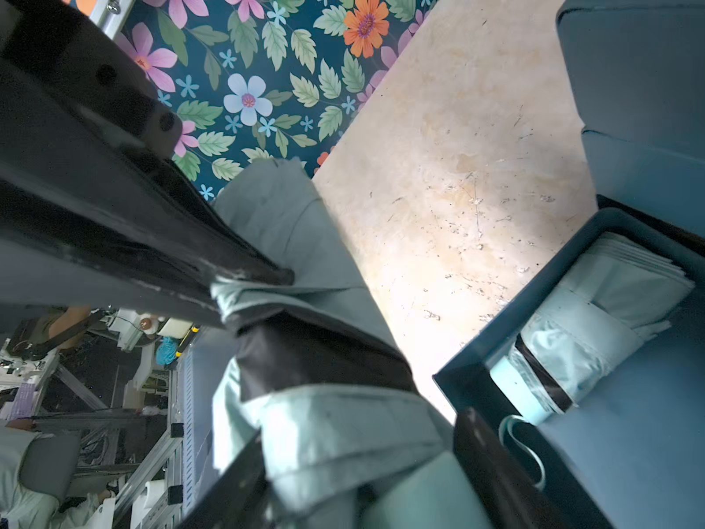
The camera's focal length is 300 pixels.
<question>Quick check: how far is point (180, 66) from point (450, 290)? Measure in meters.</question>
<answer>0.568</answer>
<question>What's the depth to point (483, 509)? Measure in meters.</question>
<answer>0.070</answer>
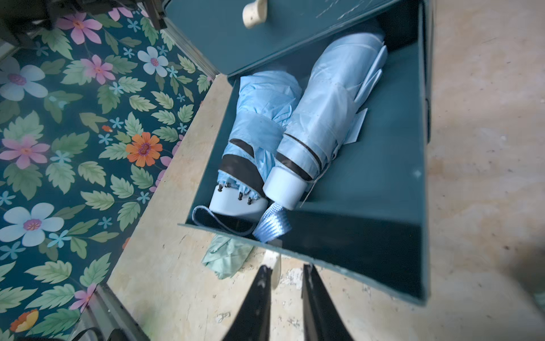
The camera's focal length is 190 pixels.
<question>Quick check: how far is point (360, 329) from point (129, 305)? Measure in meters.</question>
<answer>0.453</answer>
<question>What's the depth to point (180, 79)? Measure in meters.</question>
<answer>0.699</answer>
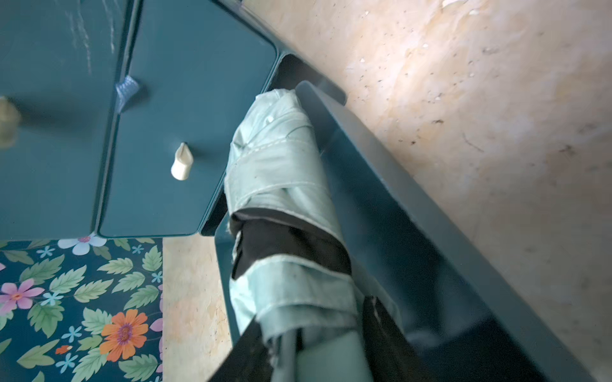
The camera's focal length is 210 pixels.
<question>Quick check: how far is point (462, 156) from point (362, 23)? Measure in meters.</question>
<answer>0.147</answer>
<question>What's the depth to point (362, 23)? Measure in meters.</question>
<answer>0.196</answer>
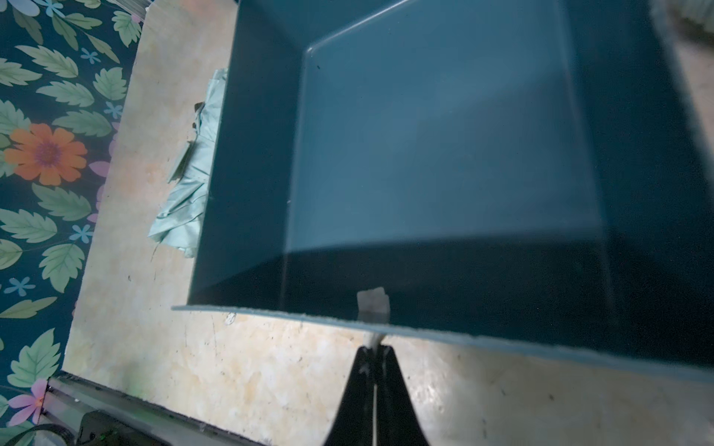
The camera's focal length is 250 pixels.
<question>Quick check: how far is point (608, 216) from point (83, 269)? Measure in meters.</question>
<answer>0.738</answer>
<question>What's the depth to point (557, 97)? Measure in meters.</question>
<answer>0.112</answer>
